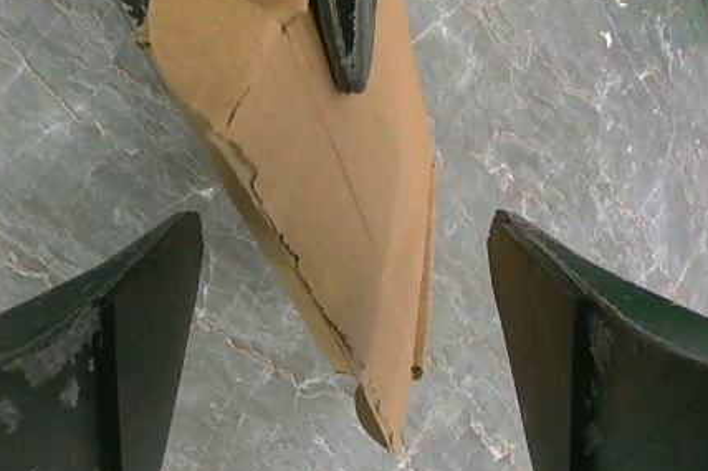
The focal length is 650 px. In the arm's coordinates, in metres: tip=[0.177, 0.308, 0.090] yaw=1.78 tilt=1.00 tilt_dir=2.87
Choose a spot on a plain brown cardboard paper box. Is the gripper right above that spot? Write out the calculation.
Plain brown cardboard paper box: at (328, 172)
Spot straight below the gripper: (343, 228)
Offset right in the image ≈ -0.021 m
Offset up in the image ≈ 0.016 m
Image right, in the arm's axes = (cos(yaw), sin(yaw)) = (cos(1.78), sin(1.78)) = (-0.208, 0.978)
Image up, in the arm's axes = (-sin(yaw), cos(yaw)) = (-0.978, -0.208)
Move = offset right * image right + offset up * image up = -0.021 * (-0.208, 0.978) + 0.016 * (-0.978, -0.208) = (-0.011, -0.024) m
Goal = tip + move = (0.177, 0.308) + (-0.011, -0.024) = (0.166, 0.284) m
Distance to move = sqrt((-0.011)^2 + (-0.024)^2) = 0.026 m
Lined up (within 0.02 m)? 0.026 >= 0.02, so no
